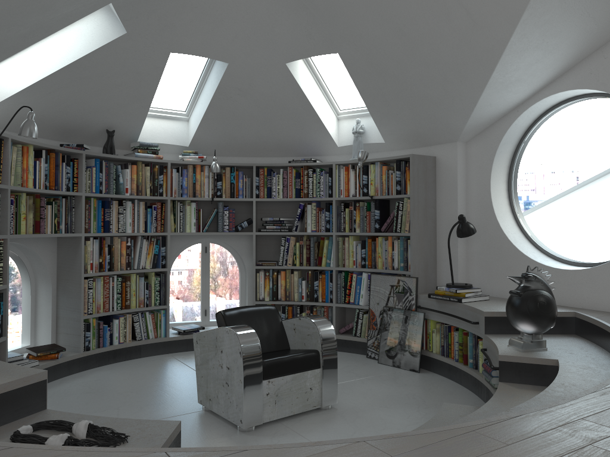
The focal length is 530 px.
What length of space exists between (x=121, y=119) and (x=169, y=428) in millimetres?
3804

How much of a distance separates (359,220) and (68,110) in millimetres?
3034

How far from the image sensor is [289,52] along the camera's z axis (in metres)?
4.97

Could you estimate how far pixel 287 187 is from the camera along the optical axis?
19.5 ft

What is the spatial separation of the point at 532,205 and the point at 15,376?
3454 cm

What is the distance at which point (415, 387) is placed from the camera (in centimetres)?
442

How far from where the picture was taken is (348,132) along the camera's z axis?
233 inches

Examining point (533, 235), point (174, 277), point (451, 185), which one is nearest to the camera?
point (451, 185)

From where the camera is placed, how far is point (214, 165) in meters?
5.52

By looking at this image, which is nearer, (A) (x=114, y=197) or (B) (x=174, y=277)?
(A) (x=114, y=197)

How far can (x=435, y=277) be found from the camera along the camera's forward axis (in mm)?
5301

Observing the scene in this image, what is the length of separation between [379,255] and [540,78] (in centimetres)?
226

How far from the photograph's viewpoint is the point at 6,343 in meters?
4.02

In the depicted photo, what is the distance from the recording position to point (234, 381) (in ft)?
11.5

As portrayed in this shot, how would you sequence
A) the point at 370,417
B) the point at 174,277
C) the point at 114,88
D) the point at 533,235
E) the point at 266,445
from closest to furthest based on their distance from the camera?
the point at 266,445
the point at 370,417
the point at 114,88
the point at 533,235
the point at 174,277

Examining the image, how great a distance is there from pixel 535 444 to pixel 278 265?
4.45m

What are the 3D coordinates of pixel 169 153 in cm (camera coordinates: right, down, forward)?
(-153, -67, 598)

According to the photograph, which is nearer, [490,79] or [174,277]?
[490,79]

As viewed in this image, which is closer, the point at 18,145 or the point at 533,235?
the point at 18,145

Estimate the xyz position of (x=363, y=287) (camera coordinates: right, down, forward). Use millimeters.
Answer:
(618, 791, 5558)

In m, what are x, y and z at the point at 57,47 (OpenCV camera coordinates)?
(-1.97, -1.31, 4.19)

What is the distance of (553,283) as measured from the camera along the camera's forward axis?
4.40 metres

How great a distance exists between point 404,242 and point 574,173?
31339 millimetres
